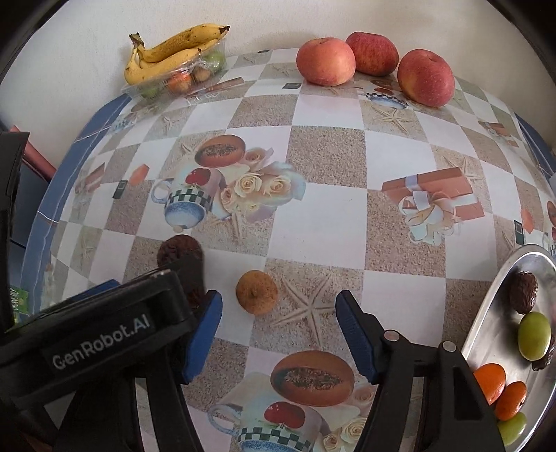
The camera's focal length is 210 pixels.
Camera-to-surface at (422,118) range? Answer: About 16.6cm
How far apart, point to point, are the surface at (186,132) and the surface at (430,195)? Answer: About 25.7cm
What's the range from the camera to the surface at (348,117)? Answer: About 17.5cm
